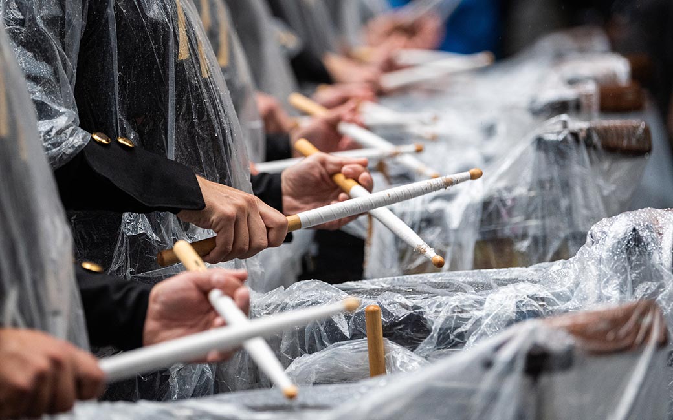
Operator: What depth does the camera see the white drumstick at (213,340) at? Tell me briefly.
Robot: Close to 43.3 inches.
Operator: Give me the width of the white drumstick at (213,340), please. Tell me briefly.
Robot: Maybe 0.7 inches.
